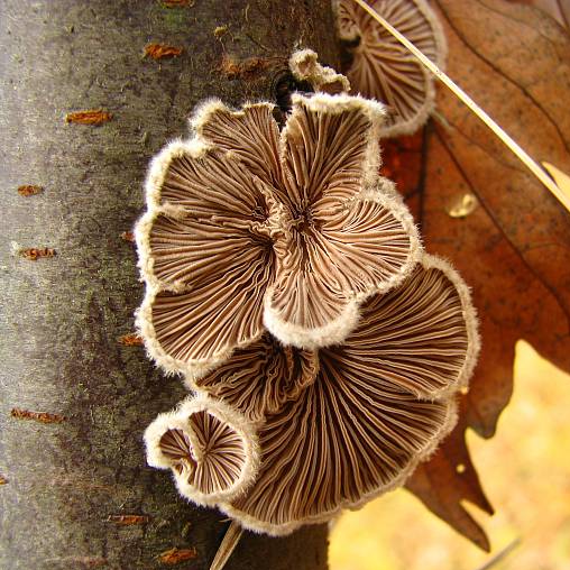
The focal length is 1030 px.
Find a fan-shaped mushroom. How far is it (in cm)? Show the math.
Pixel: (357, 404)
Edge pixels: (238, 518), (469, 299)
Size in pixels = √((469 − 238)² + (518 − 299)²) = 318 px
Physical size ≈ 2.6 cm
Depth = focal length × physical size ÷ size in pixels = 1030 × 2.6 ÷ 318 = 8.4 cm
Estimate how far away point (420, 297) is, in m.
0.08
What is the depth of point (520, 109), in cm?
10.9
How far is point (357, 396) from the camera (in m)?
0.09
